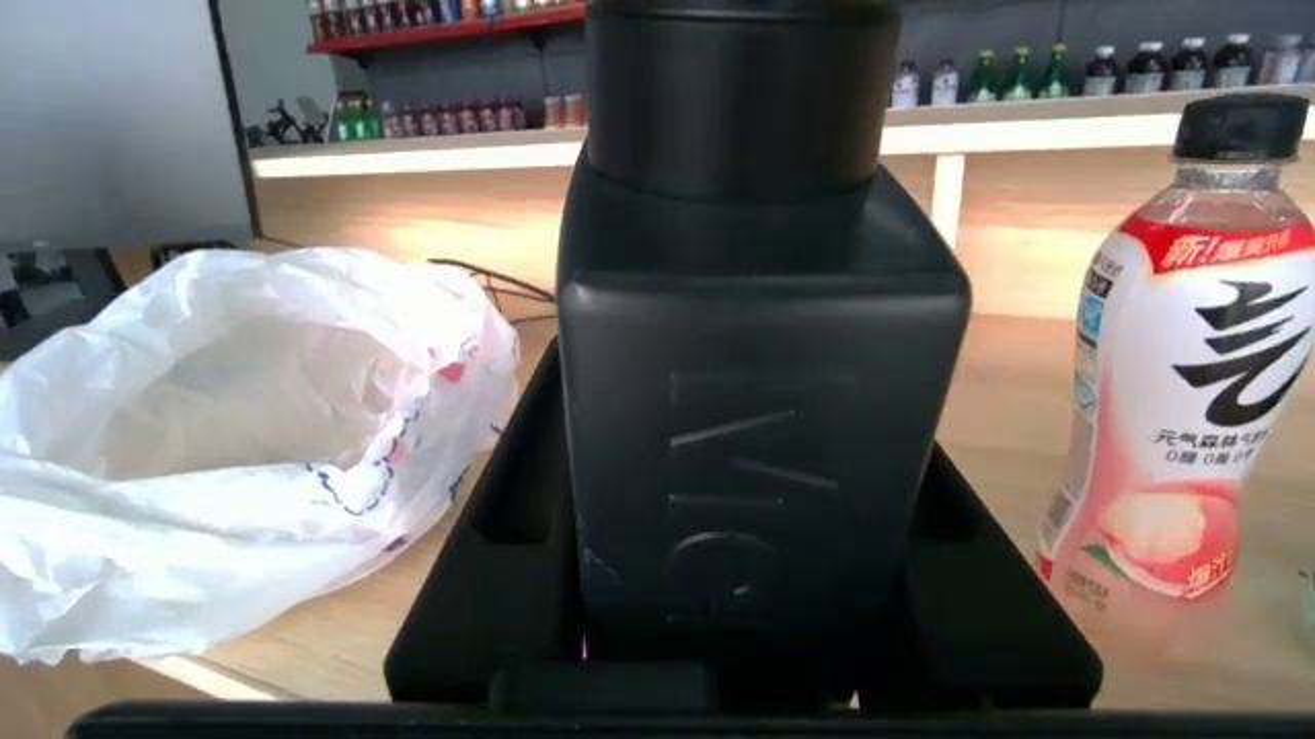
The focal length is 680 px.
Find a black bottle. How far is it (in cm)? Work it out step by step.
Position in the image: (765, 284)
Opposite edges: (561, 332), (962, 332)
Size in the image = 962 - 561 = 401 px
True size: about 3.5 cm
Depth = focal length * true size / size in the image = 680 * 3.5 / 401 = 5.9 cm
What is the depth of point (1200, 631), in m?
0.285
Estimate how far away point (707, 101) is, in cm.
6.1
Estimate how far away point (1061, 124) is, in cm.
42.6
